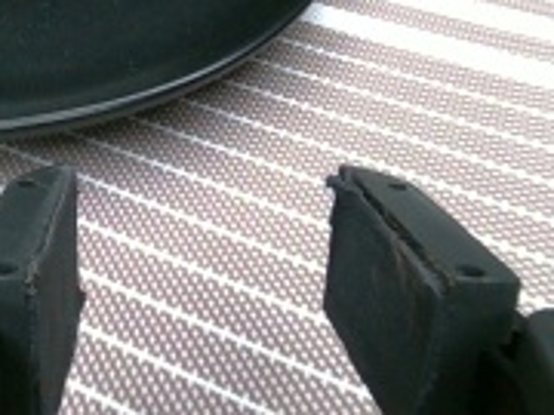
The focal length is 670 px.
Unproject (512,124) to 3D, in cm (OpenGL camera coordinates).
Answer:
(6.4, 2.3, -20.2)

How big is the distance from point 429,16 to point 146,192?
0.380 ft

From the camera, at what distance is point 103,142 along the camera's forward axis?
18.1 centimetres

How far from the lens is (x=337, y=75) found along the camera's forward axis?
0.207 metres

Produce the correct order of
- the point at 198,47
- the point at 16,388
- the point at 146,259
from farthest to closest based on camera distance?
the point at 198,47
the point at 146,259
the point at 16,388

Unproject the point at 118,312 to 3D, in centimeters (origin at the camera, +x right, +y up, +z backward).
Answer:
(-3.7, -2.4, -15.1)

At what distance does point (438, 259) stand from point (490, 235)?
108mm

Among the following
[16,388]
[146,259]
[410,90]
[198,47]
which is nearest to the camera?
[16,388]

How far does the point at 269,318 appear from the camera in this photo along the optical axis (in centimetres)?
15.5

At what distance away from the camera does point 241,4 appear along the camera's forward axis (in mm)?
203

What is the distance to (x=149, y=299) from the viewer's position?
0.154 metres

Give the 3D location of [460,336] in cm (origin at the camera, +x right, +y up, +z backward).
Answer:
(1.8, -1.3, -7.4)

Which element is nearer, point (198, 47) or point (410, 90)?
point (198, 47)

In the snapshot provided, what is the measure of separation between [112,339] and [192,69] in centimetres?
6.8

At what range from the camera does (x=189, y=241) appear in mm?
165

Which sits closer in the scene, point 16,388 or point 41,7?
point 16,388

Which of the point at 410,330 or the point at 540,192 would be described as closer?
the point at 410,330

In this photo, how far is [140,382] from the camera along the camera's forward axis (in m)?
0.142

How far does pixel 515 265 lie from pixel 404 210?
97 millimetres

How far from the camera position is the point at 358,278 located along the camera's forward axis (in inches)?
3.57

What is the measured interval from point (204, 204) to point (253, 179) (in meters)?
0.016

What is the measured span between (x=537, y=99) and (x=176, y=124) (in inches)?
4.10

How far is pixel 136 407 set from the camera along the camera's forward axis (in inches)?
5.45
